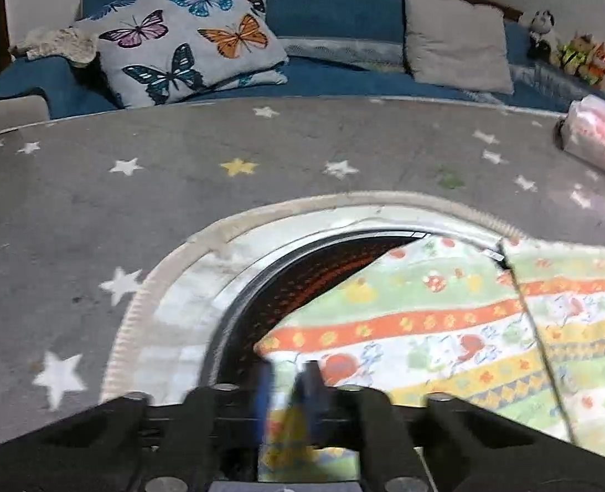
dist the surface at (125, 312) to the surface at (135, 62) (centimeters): 116.2
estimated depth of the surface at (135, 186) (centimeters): 26.0
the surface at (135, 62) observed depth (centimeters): 109.0
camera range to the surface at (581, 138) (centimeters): 40.8
